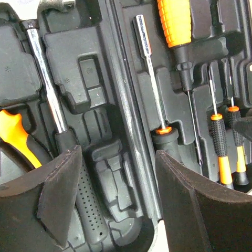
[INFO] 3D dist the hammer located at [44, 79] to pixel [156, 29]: 10.9 centimetres
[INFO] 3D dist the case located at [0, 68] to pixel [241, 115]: 24.0 centimetres
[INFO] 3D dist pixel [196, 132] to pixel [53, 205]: 16.3 centimetres
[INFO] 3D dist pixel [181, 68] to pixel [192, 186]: 13.5 centimetres
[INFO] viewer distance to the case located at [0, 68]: 13.0 centimetres
